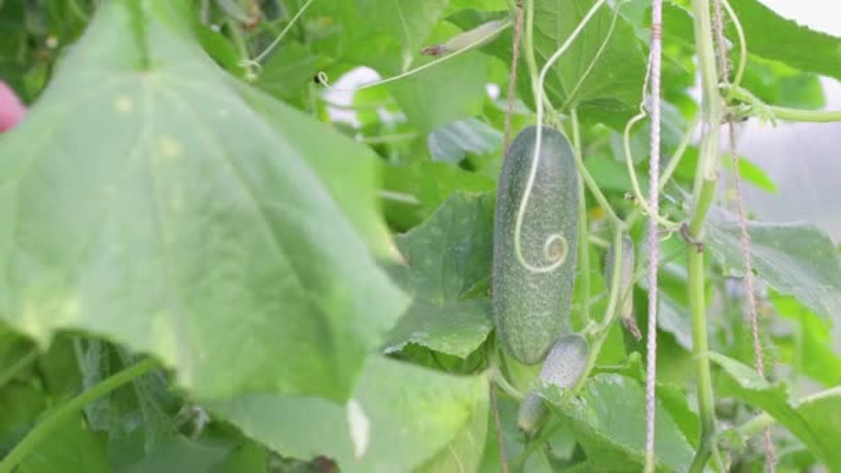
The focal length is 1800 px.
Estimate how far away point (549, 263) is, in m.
0.860
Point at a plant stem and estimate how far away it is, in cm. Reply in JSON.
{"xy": [581, 221], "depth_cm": 93.7}
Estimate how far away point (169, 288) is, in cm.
64.2
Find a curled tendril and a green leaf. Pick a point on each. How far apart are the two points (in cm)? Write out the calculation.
Curled tendril: at (419, 68), depth ≈ 95.0 cm
Green leaf: at (447, 277), depth ≈ 94.7 cm
Gap across the image ≈ 11.1 cm
Depth gap = 95.0 - 94.7 = 0.3 cm
Straight-line distance = sqrt(gap across the image^2 + depth gap^2) = sqrt(11.1^2 + 0.3^2) = 11.1 cm
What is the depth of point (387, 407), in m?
0.742
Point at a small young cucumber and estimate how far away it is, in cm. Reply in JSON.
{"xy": [541, 220], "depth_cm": 85.8}
